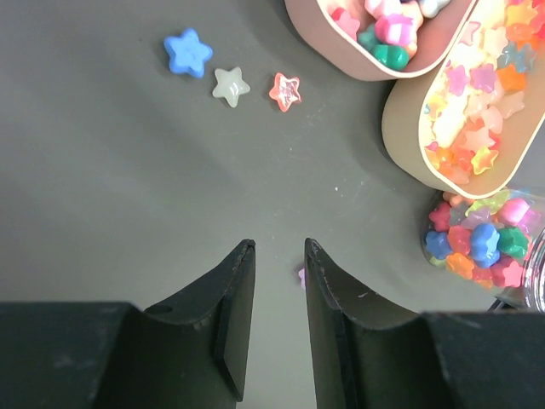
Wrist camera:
Looking at the image, does the purple star @ [483, 76] sit to the right of the end effector? (Y/N)
Answer:
Y.
Looking at this frame, should the TCP go left to align with the jar? (Y/N)
Answer:
N.
How far should I advance the hand so its fingertips are level with the green star candy @ [513, 242]?
Answer:
For the fingertips to be even with the green star candy @ [513, 242], the arm must advance 5.0 centimetres.
What's the approach-axis offset to the jar from the fingertips?
Answer:
Along the gripper's pointing direction, the jar lies ahead of the fingertips by 4.7 centimetres.
Which way should the end effector shift to line up with the green star candy @ [513, 242], left or right?
Answer:
To bring the tool in line with the green star candy @ [513, 242], nudge it right.
how far do the fingers have to go forward to get to the purple star @ [483, 76]
Answer:
The approach-axis offset between the TCP and the purple star @ [483, 76] is 15.1 centimetres.
